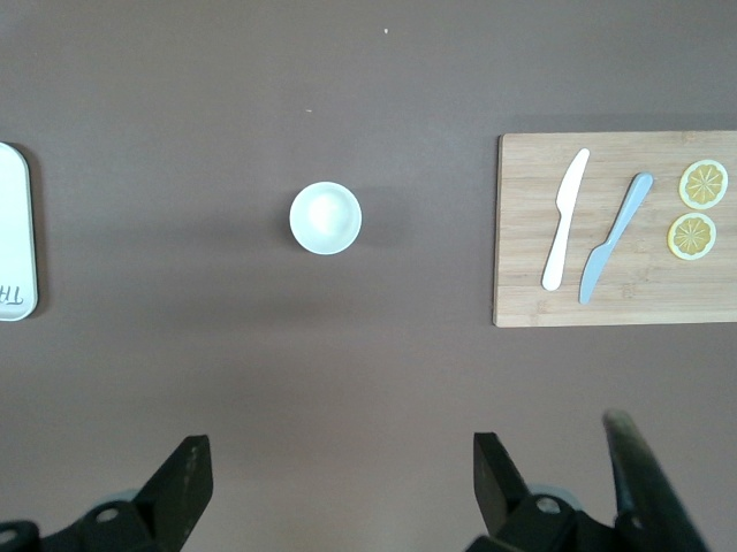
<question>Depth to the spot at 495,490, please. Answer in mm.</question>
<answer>approx. 121 millimeters</answer>
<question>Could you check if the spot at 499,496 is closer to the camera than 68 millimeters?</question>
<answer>nope</answer>
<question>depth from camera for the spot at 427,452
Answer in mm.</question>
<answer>approx. 609 millimeters</answer>
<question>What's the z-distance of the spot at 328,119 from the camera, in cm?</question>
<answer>approx. 52.8 centimeters</answer>
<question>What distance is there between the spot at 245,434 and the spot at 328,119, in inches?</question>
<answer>approx. 16.7 inches</answer>
